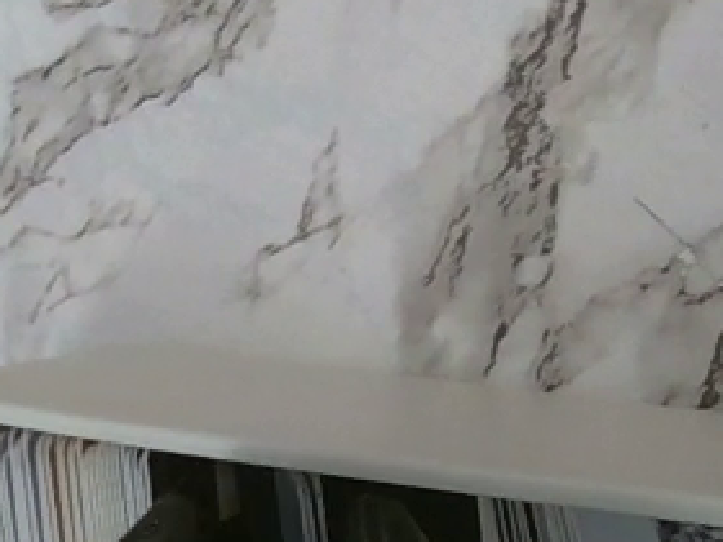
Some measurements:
**Question:** please estimate depth for the spot at column 533, row 308
**Answer:** ~196 mm

**Question:** Depth estimate for the spot at column 491, row 295, please.
**Answer:** ~198 mm

**Question:** Camera-to-spot at column 649, row 305 range?
**Answer:** ~191 mm

**Question:** What's the z-distance of the spot at column 672, row 391 from the camera?
**Answer:** ~190 mm

**Question:** Length of the straight line joining the spot at column 533, row 308 and the spot at column 649, row 305?
**Answer:** ~20 mm

**Question:** Let me know the depth of the spot at column 365, row 251.
**Answer:** ~204 mm

**Question:** Can you tell how far the spot at column 688, row 112 is from the camera?
**Answer:** ~189 mm

